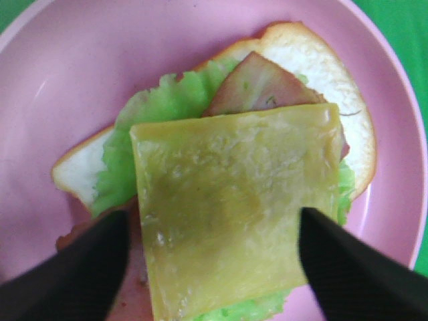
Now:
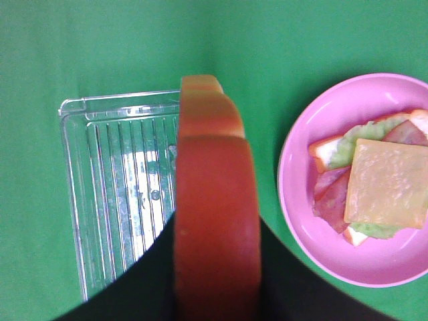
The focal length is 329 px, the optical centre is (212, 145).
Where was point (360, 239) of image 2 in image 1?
out of view
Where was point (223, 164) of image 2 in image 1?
out of view
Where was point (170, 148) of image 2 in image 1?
out of view
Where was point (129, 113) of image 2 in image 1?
out of view
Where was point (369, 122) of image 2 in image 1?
[166, 78]
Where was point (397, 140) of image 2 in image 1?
[239, 105]
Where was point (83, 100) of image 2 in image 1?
out of view
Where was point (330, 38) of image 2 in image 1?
out of view
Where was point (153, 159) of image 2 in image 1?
out of view
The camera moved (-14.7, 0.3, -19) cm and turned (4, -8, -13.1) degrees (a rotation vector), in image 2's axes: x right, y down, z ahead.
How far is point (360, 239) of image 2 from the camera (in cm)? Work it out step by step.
In image 1: out of view, so can't triangulate
Depth by eye ≈ 33.3 cm
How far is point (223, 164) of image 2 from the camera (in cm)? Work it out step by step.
In image 1: out of view, so can't triangulate
Depth by eye ≈ 7.3 cm
